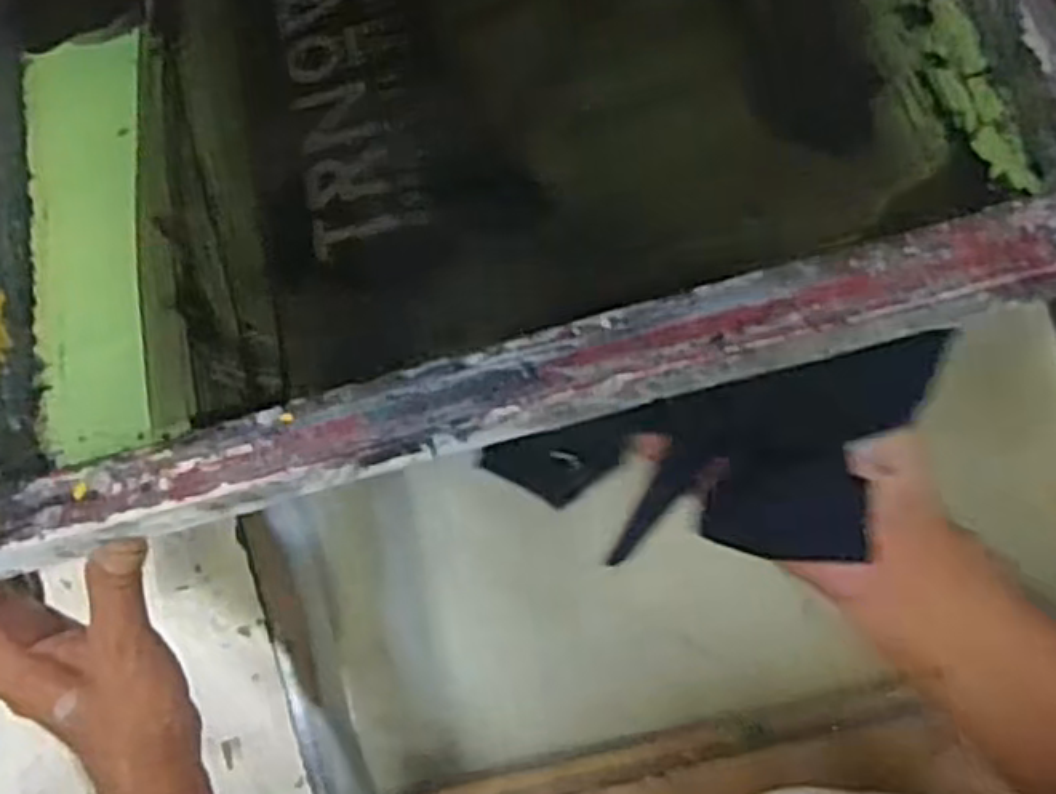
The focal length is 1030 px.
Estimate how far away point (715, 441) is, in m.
0.42
